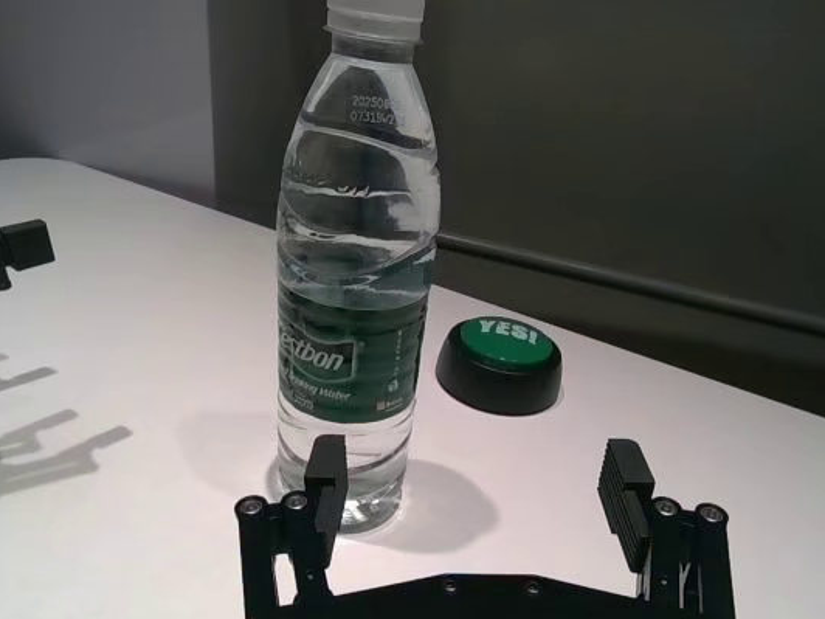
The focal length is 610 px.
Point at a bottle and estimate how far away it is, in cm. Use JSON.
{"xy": [360, 194], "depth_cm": 22.1}
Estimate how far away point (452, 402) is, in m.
0.415
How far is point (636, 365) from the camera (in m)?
0.495
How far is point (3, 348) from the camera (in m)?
0.401
